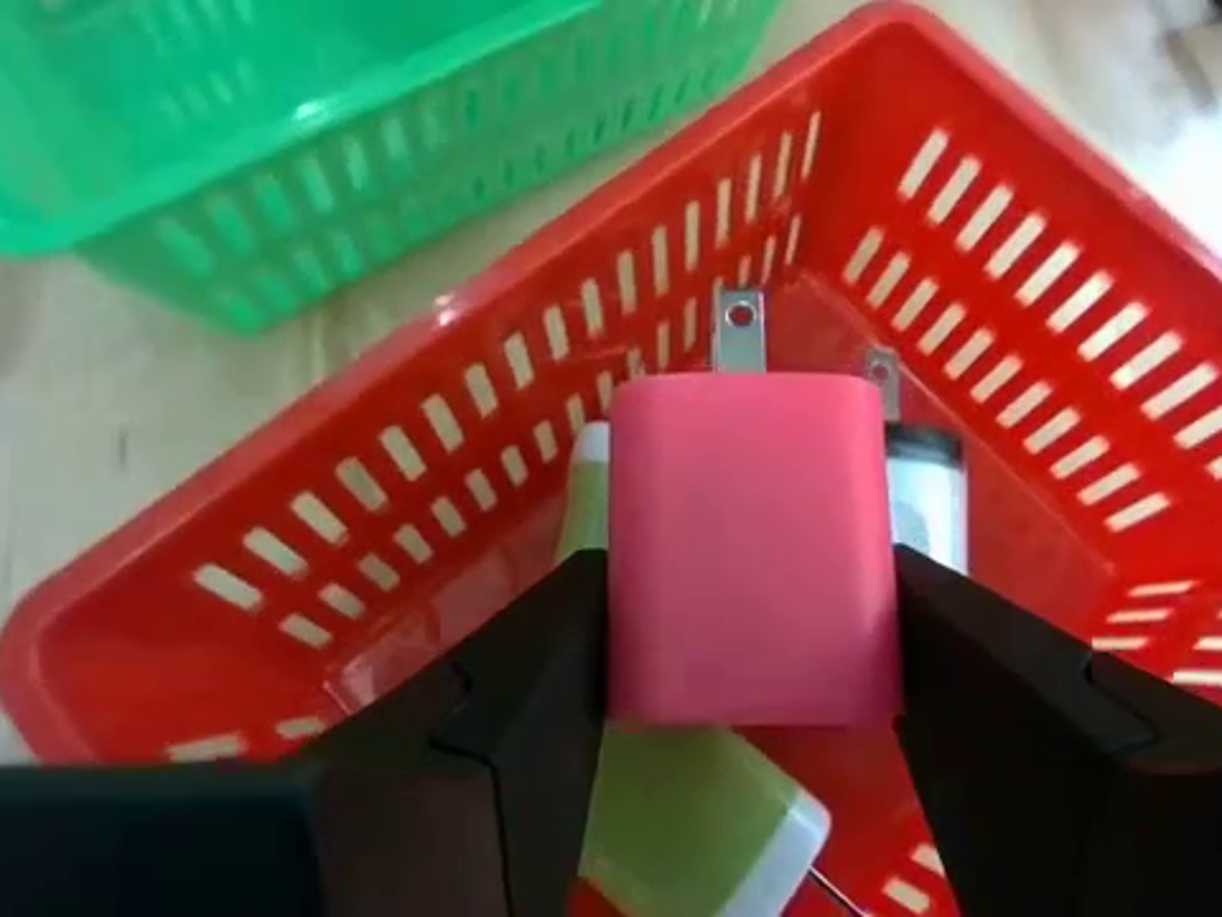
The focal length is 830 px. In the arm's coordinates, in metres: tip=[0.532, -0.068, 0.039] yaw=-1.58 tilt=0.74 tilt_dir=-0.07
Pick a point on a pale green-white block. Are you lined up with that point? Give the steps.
Pale green-white block: at (686, 829)
Where the gripper would land, going straight down: (765, 598)
Gap right in the image: about -0.010 m
Gap up in the image: about -0.028 m
Image right, in the arm's axes = (cos(yaw), sin(yaw)) = (cos(-1.58), sin(-1.58)) = (-0.009, -1.000)
Image up, in the arm's axes = (-sin(yaw), cos(yaw)) = (1.000, -0.009)
Move = gap right * image right + gap up * image up = -0.010 * (-0.009, -1.000) + (-0.028) * (1.000, -0.009) = (-0.028, 0.010) m
Target = tip + move = (0.532, -0.068) + (-0.028, 0.010) = (0.504, -0.058) m
Distance to move = sqrt((-0.028)^2 + 0.010^2) = 0.030 m
Lined up (within 0.02 m)? 0.030 >= 0.02, so no
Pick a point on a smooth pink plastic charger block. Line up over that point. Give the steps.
Smooth pink plastic charger block: at (752, 546)
Where the gripper would land, going straight down: (765, 598)
Gap right in the image: about -0.004 m
Gap up in the image: about 0.002 m
Image right, in the arm's axes = (cos(yaw), sin(yaw)) = (cos(-1.58), sin(-1.58)) = (-0.009, -1.000)
Image up, in the arm's axes = (-sin(yaw), cos(yaw)) = (1.000, -0.009)
Move = gap right * image right + gap up * image up = -0.004 * (-0.009, -1.000) + 0.002 * (1.000, -0.009) = (0.002, 0.004) m
Target = tip + move = (0.532, -0.068) + (0.002, 0.004) = (0.534, -0.064) m
Distance to move = sqrt(0.002^2 + 0.004^2) = 0.004 m
Lined up before moving (within 0.02 m)? 0.004 < 0.02, so yes
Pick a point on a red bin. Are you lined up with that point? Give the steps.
Red bin: at (1067, 383)
Where the gripper would land, going straight down: (765, 598)
Gap right in the image: about 0.059 m
Gap up in the image: about 0.045 m
Image right, in the arm's axes = (cos(yaw), sin(yaw)) = (cos(-1.58), sin(-1.58)) = (-0.009, -1.000)
Image up, in the arm's axes = (-sin(yaw), cos(yaw)) = (1.000, -0.009)
Move = gap right * image right + gap up * image up = 0.059 * (-0.009, -1.000) + 0.045 * (1.000, -0.009) = (0.044, -0.059) m
Target = tip + move = (0.532, -0.068) + (0.044, -0.059) = (0.576, -0.127) m
Distance to move = sqrt(0.044^2 + (-0.059)^2) = 0.074 m
Lined up (within 0.02 m)? 0.074 >= 0.02, so no
